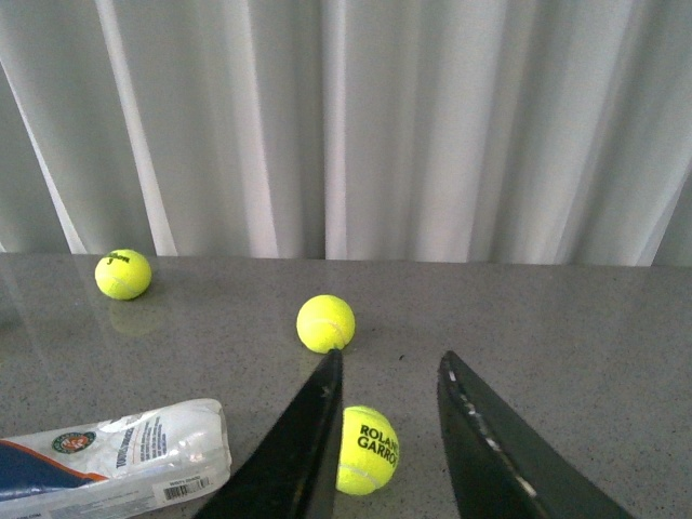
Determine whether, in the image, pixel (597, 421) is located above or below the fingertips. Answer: below
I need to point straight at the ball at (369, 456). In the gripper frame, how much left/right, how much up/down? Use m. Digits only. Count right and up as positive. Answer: 0.009, -0.224
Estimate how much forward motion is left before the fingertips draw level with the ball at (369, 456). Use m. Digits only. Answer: 0.136
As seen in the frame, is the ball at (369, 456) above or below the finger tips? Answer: below
